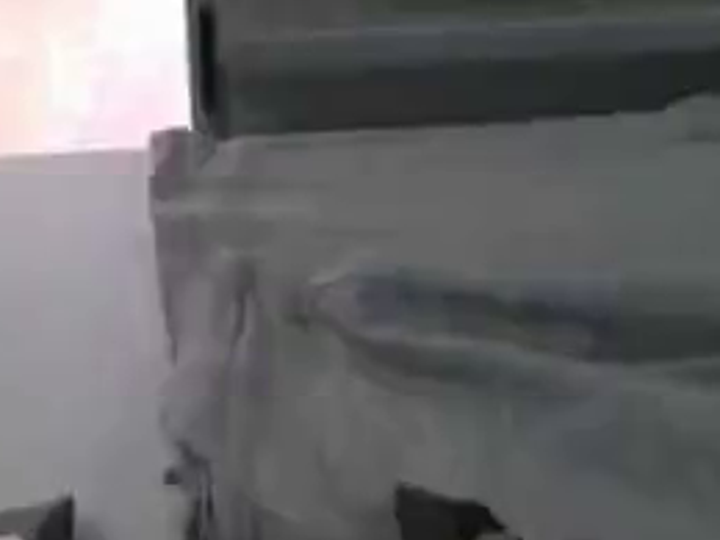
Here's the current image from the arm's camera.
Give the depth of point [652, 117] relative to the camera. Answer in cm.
Looking through the camera, point [652, 117] is about 51.8 centimeters away.
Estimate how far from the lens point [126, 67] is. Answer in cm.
From where the picture was taken, point [126, 67] is about 154.6 centimeters away.
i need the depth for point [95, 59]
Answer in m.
In camera coordinates, point [95, 59] has a depth of 1.534 meters.
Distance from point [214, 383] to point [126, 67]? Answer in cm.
A straight line from point [126, 67] to point [214, 383] would be 138.2 centimeters long.
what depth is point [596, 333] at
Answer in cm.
Point [596, 333] sits 31.4 centimeters from the camera.
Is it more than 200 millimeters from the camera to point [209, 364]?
Yep
